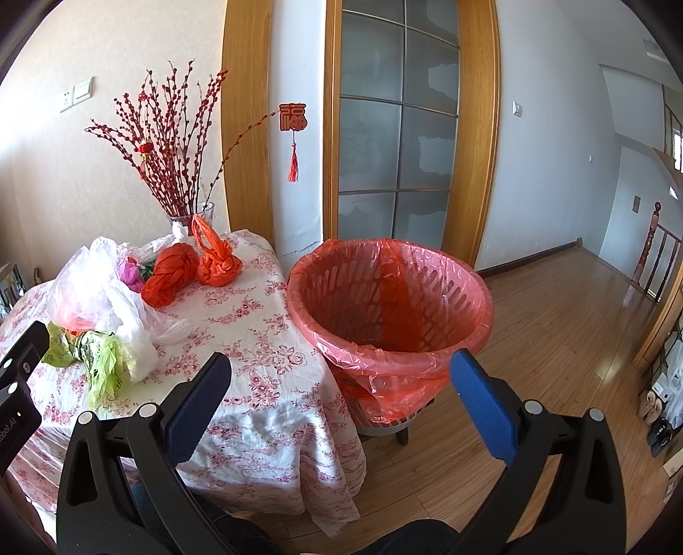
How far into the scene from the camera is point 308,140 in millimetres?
844

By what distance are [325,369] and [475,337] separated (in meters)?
0.164

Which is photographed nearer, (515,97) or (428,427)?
(428,427)

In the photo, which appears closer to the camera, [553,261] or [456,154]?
[456,154]

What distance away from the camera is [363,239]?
1.500 ft

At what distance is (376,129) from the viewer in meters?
1.205

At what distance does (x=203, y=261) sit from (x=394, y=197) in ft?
4.231

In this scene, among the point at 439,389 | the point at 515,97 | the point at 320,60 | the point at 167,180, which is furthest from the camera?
the point at 515,97

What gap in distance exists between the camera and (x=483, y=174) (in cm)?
126.3

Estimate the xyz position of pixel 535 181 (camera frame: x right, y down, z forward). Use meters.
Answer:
(1.458, -0.719, 1.482)

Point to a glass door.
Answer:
(396, 128)

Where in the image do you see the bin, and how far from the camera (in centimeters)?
(388, 316), 50.8 centimeters

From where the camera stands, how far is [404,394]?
0.826 ft

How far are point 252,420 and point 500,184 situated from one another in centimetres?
171.1

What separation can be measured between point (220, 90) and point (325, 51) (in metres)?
0.385

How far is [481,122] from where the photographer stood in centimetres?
115.3

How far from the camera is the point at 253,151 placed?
0.774 metres

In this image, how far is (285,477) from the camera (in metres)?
0.275

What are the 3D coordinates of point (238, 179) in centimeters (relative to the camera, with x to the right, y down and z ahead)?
(-34.6, -33.1, 80.1)

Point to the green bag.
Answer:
(102, 363)
